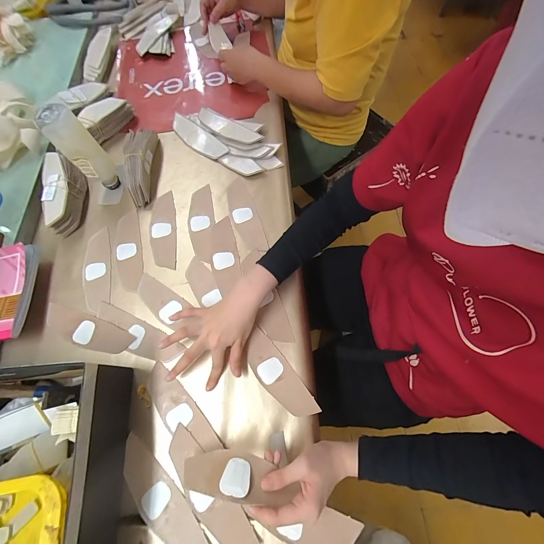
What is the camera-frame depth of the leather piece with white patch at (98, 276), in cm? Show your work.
Edge pixels: (97, 232), (96, 315)
Physical size across the line of sight ≈ 15.7 cm
Size in the image = √((97 − 96)² + (315 − 232)²) = 83 px
Focal length ≈ 270 px
Depth = focal length × physical size / size in the image = 270 × 15.7 / 83 = 51.1 cm
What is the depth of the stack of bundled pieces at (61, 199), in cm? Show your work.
Edge pixels: (64, 157), (62, 237)
Physical size across the line of sight ≈ 16.1 cm
Size in the image = √((64 − 62)² + (237 − 157)²) = 80 px
Depth = focal length × physical size / size in the image = 270 × 16.1 / 80 = 54.3 cm
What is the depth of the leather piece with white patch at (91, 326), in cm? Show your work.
Edge pixels: (47, 312), (131, 343)
Physical size across the line of sight ≈ 15.5 cm
Size in the image = √((131 − 47)² + (343 − 312)²) = 90 px
Depth = focal length × physical size / size in the image = 270 × 15.5 / 90 = 46.5 cm
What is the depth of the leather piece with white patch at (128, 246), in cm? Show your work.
Edge pixels: (126, 213), (133, 292)
Physical size across the line of sight ≈ 15.3 cm
Size in the image = √((133 − 126)² + (292 − 213)²) = 79 px
Depth = focal length × physical size / size in the image = 270 × 15.3 / 79 = 52.3 cm
